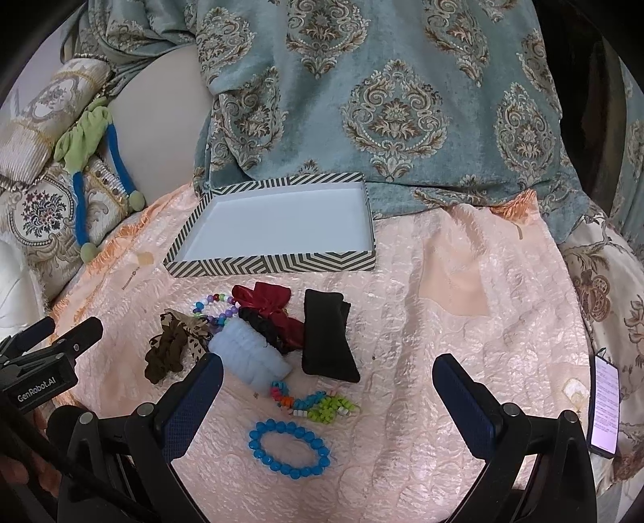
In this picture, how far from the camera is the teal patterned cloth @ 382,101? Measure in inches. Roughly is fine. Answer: I'd estimate 15 in.
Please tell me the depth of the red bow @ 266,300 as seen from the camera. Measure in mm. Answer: Depth: 266 mm.
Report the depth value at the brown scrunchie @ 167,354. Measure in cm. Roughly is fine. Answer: About 23 cm.
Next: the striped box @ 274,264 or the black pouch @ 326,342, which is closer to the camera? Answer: The black pouch is closer.
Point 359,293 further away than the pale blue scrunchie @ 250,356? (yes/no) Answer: Yes
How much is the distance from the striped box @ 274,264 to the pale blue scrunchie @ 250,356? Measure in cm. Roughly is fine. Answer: 15 cm or so.
